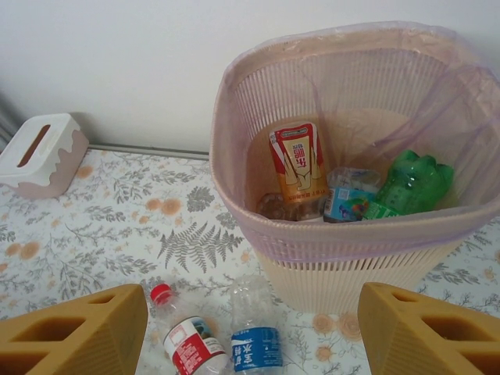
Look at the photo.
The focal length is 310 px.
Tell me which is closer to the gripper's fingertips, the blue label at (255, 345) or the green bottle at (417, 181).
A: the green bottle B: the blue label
A
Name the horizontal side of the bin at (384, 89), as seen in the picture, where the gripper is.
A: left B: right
A
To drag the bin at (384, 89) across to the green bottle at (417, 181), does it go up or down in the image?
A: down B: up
A
